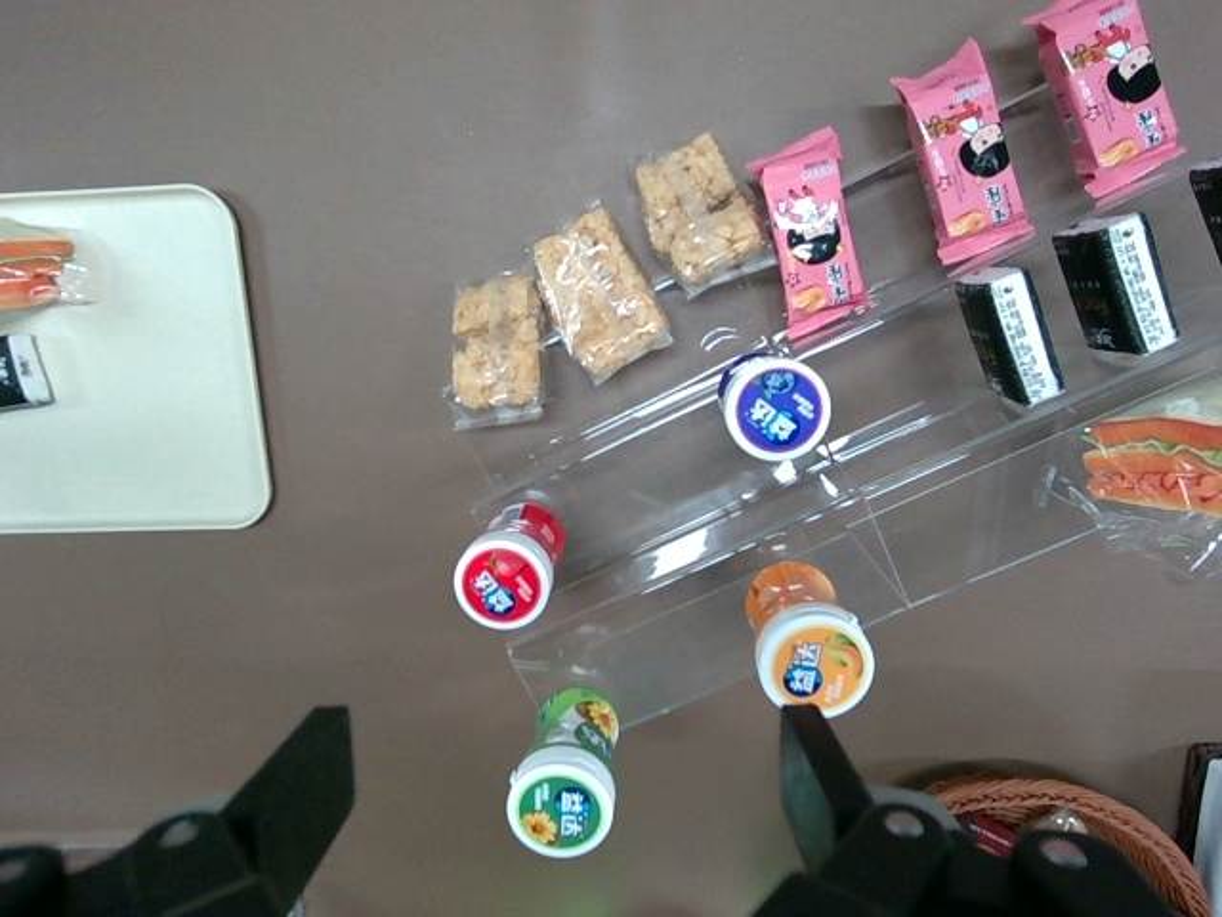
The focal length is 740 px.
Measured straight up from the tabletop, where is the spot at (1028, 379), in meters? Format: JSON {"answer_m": 0.136}
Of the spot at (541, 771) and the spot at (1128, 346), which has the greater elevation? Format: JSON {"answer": "spot at (541, 771)"}
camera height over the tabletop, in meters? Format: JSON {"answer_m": 0.559}
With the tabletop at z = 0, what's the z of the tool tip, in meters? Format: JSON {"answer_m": 0.418}
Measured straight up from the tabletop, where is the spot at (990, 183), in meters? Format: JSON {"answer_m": 0.060}
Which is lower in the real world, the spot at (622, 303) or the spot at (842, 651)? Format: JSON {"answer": "spot at (622, 303)"}
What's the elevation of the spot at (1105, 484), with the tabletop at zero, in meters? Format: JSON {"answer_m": 0.146}
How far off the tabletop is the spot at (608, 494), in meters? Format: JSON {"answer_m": 0.000}
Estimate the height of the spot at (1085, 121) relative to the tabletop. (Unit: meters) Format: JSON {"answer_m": 0.052}
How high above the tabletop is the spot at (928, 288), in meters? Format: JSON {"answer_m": 0.000}
